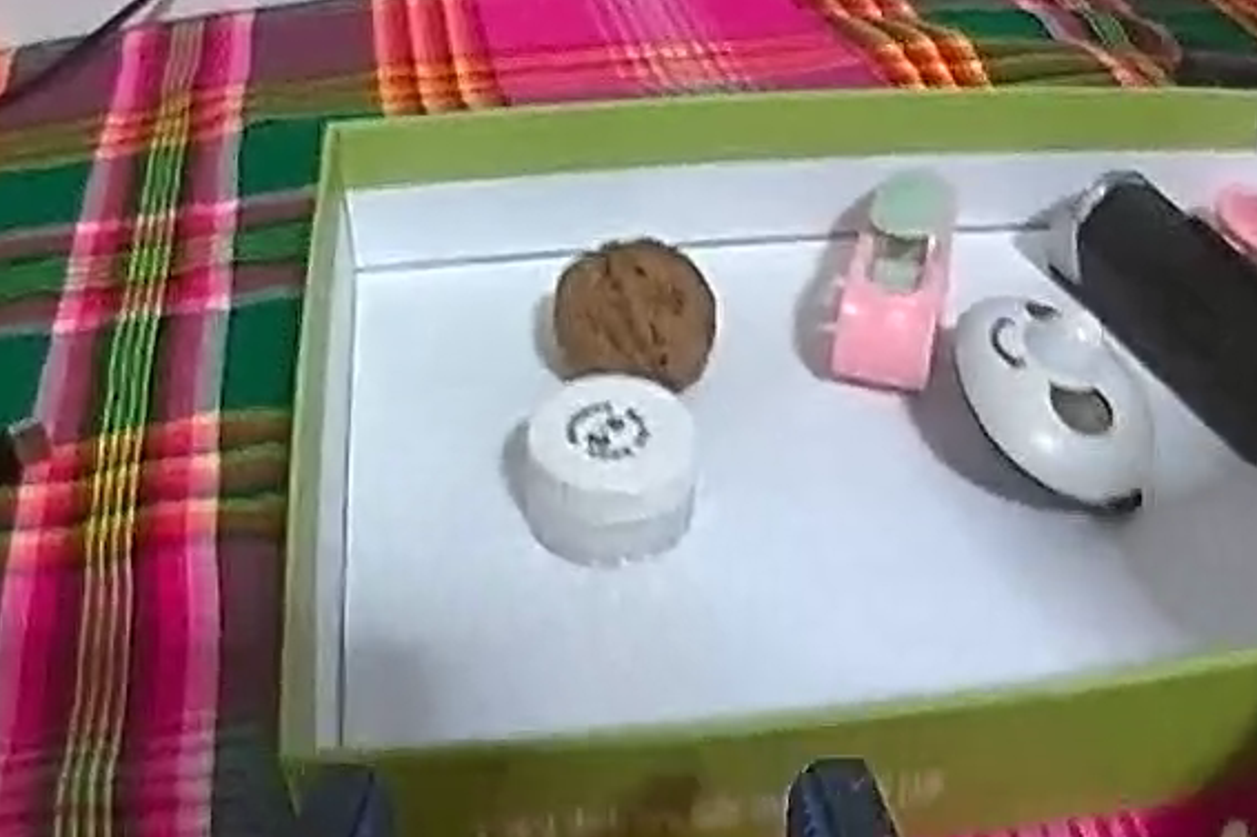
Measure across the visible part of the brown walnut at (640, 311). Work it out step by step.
True size ≈ 2.9 cm
Edges: (550, 301), (717, 321)
Size in pixels = √((717 - 550)² + (321 - 301)²) = 168 px
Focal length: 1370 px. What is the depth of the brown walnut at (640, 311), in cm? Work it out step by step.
Distance = focal length · true size / size in pixels = 1370 · 2.9 / 168 = 23.6 cm
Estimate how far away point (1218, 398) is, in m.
0.235
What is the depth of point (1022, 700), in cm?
15.4
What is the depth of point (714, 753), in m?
0.154
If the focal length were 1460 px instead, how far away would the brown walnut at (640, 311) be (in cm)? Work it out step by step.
Distance = focal length · true size / size in pixels = 1460 · 2.9 / 168 = 25.2 cm
